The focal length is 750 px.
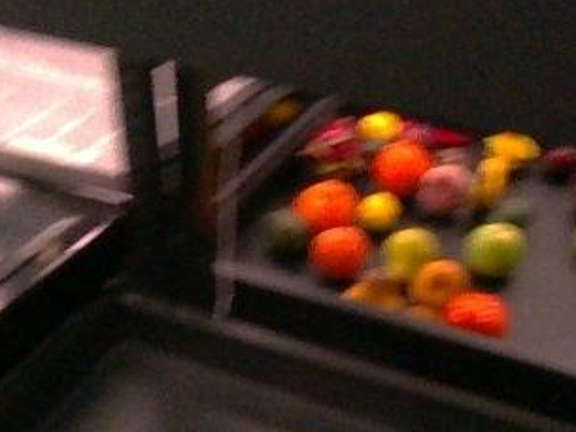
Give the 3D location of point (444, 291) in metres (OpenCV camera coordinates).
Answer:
(0.225, 0.109, 1.067)

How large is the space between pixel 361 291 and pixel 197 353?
24.8cm

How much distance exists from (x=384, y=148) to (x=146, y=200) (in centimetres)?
64.3

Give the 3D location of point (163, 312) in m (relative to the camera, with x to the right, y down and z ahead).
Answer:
(-0.159, 0.124, 0.961)

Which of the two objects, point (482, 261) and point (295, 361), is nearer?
point (295, 361)

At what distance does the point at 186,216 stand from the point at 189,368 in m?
0.196

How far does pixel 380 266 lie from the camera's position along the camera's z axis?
1160 mm

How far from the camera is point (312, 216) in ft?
3.980

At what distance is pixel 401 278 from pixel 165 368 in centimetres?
38.0

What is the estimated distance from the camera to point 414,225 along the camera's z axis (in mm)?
1297

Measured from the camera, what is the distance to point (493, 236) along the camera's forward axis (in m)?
1.170

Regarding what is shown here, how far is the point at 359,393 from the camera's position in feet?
2.879

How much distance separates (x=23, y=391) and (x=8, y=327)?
0.075 metres

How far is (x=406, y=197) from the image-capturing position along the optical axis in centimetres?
136.3

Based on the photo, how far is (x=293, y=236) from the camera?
1.176m

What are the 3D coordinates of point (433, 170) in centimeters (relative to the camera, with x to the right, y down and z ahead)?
(25.9, -7.9, 134.8)

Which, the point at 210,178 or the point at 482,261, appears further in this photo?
the point at 482,261

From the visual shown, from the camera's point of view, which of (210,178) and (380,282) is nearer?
(210,178)

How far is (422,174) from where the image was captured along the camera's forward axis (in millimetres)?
1368

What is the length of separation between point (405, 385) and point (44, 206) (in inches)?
20.57

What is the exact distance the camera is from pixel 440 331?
3.118ft
